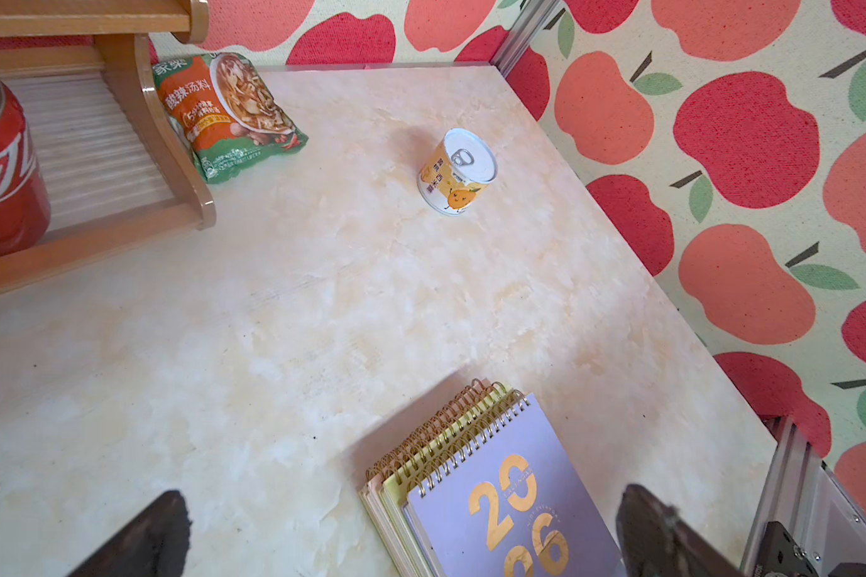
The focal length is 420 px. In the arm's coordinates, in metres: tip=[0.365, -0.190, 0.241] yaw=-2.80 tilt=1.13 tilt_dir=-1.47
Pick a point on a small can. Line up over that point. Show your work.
Small can: at (455, 175)
Where the gripper would land: (237, 554)
Error right in the image ≈ 0.158 m
Error up in the image ≈ 0.330 m
Image right, in the arm's axes = (cos(yaw), sin(yaw)) = (cos(-2.80), sin(-2.80)) = (-0.942, -0.335)
Image up, in the arm's axes = (-sin(yaw), cos(yaw)) = (0.335, -0.942)
Move = error right × image right + error up × image up = 0.158 × (-0.942, -0.335) + 0.330 × (0.335, -0.942) = (-0.038, -0.364) m
Goal = tip + move = (0.365, -0.190) + (-0.038, -0.364) = (0.327, -0.554) m
Distance to move = √((-0.038)² + (-0.364)²) = 0.366 m
Lined up before moving (within 0.02 m)? 0.366 ≥ 0.02, so no
